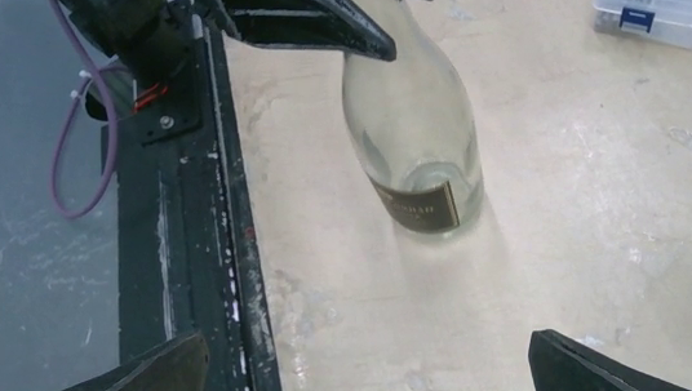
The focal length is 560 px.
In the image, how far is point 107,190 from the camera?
1.920 ft

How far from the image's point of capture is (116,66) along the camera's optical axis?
655 mm

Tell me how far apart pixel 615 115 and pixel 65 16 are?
21.95 inches

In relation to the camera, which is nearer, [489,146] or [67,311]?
[489,146]

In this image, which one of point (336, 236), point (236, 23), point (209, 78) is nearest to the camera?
point (236, 23)

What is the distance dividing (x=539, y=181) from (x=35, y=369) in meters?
0.47

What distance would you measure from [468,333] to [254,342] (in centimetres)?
17.7

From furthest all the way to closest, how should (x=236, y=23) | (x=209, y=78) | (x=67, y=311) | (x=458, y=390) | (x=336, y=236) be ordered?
(x=209, y=78)
(x=67, y=311)
(x=336, y=236)
(x=458, y=390)
(x=236, y=23)

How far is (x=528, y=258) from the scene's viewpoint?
0.44 metres

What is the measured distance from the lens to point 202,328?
0.49 metres

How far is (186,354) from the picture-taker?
130mm

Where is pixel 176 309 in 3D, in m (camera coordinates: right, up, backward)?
(-0.149, -0.101, -0.501)

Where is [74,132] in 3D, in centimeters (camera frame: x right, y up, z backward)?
(-30.1, 7.0, -63.8)

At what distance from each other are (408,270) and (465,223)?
6.5 cm

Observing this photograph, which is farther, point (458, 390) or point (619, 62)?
point (619, 62)

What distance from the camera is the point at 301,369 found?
44.9 centimetres

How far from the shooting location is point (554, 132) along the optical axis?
0.48m

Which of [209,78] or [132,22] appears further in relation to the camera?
[209,78]

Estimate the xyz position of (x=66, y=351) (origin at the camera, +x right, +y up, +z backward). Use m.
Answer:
(-0.249, -0.140, -0.510)

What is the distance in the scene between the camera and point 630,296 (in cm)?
40.2

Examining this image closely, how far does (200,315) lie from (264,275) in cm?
6.4

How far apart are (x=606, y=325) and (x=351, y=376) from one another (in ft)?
0.64

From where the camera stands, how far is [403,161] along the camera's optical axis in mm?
336
